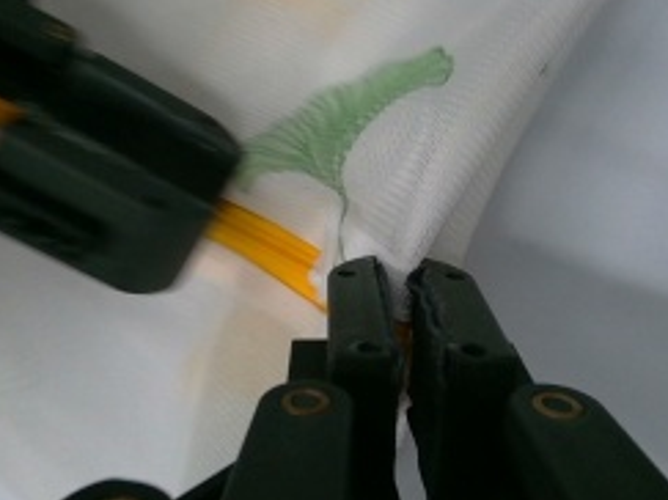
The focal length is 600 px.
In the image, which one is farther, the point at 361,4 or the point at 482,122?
the point at 361,4

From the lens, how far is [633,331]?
112 millimetres

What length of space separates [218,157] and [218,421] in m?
0.063

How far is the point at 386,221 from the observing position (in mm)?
106

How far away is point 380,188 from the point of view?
0.108m

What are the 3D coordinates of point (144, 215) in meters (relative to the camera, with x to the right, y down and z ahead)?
(-0.040, -0.007, 0.126)

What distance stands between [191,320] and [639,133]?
0.107 metres

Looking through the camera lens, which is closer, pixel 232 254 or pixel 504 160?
pixel 504 160

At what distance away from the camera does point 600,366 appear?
0.372 ft

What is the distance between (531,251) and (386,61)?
49 millimetres

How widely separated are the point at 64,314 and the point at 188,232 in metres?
0.054

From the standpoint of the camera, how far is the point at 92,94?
142 mm

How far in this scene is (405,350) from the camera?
94 mm

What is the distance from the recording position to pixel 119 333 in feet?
0.504

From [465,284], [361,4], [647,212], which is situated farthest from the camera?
[361,4]

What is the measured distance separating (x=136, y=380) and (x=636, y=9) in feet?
0.458

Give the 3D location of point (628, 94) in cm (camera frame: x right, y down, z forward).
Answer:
(5.7, -3.0, 11.7)

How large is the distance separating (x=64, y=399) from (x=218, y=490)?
11.2 cm

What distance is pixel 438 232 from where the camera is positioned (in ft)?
0.347

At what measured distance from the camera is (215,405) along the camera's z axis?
0.142 metres

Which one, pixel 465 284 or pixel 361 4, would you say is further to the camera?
pixel 361 4

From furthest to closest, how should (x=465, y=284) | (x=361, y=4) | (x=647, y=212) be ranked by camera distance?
(x=361, y=4), (x=647, y=212), (x=465, y=284)

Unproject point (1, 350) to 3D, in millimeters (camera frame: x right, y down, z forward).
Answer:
(-94, 29, 168)
